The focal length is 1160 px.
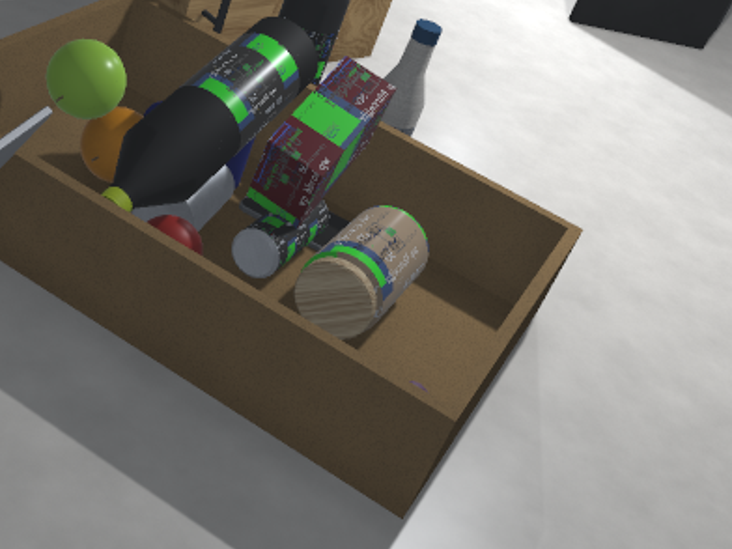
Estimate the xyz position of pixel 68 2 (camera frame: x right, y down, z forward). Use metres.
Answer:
(-0.406, -0.372, 1.547)

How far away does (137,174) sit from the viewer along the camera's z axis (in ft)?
3.449

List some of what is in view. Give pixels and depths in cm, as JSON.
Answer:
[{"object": "box", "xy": [320, 140], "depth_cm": 113.7}, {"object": "can", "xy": [275, 241], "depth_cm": 114.5}, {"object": "jar", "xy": [361, 271], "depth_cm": 110.9}, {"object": "bottle", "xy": [213, 116], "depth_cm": 110.1}]

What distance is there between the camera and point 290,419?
1015 millimetres

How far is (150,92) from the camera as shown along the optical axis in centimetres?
140.8

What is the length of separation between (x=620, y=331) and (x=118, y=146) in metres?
0.607

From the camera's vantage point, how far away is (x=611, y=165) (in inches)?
67.53

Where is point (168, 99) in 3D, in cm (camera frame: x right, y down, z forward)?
(-19.0, -16.9, 110.8)

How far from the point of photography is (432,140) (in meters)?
1.586

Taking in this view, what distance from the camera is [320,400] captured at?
99.2 cm

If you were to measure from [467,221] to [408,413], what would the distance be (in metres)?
0.395

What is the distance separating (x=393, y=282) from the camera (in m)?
1.144

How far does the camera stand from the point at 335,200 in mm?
1366
